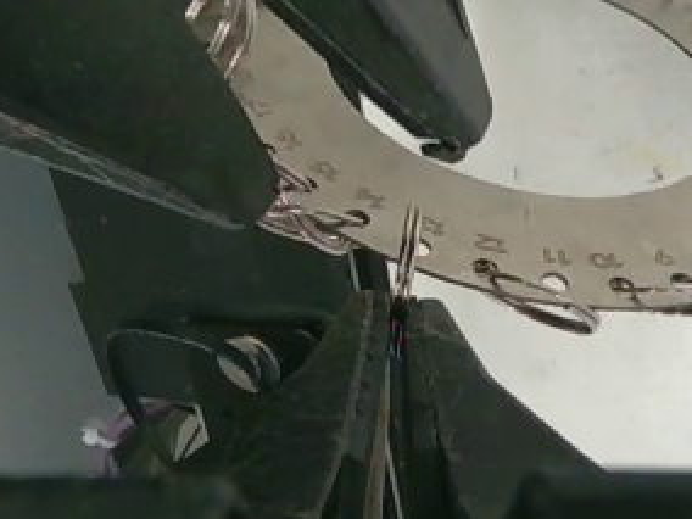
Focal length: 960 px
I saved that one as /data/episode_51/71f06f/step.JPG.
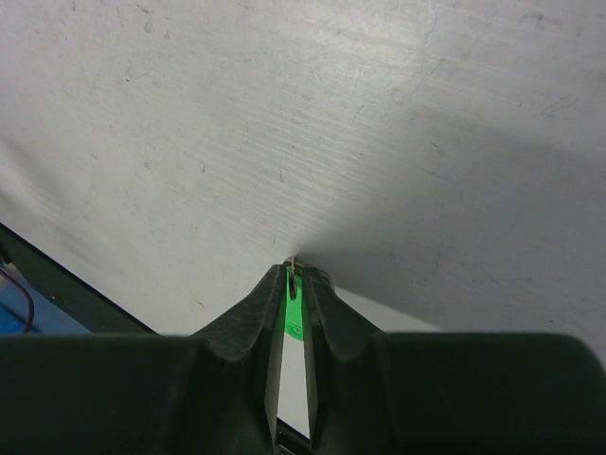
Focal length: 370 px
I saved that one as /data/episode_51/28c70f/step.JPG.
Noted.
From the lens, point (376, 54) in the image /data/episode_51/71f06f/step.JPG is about 4 in away.
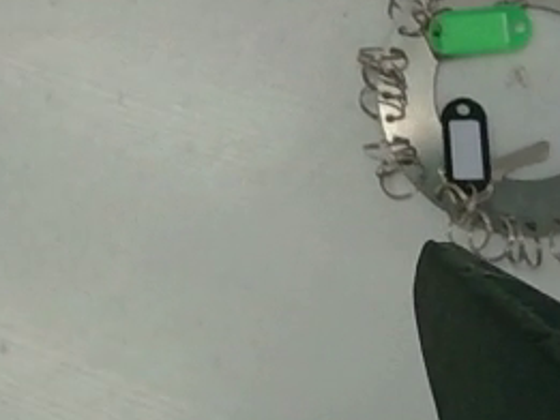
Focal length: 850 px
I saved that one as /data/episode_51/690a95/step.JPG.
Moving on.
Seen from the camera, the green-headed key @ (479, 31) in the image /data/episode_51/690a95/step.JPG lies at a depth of 16 in.
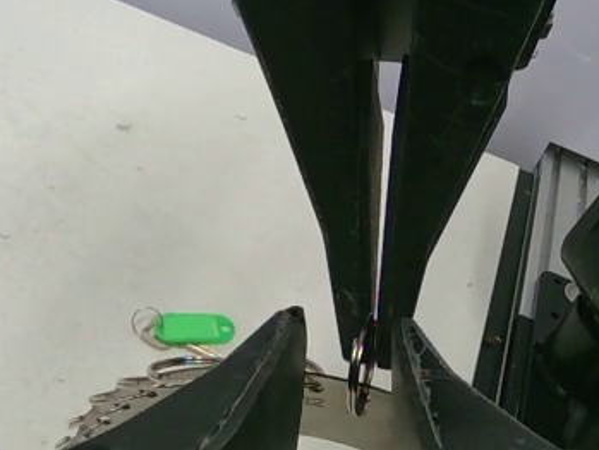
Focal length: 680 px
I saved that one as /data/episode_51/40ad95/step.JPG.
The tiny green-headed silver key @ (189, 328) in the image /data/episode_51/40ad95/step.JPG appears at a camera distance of 16 in.
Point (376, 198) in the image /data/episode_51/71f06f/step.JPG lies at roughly 6 in from the camera.
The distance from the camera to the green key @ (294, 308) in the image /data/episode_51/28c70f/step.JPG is 7 in.
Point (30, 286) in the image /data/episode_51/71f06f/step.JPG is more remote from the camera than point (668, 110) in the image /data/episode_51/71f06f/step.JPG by 6 in.
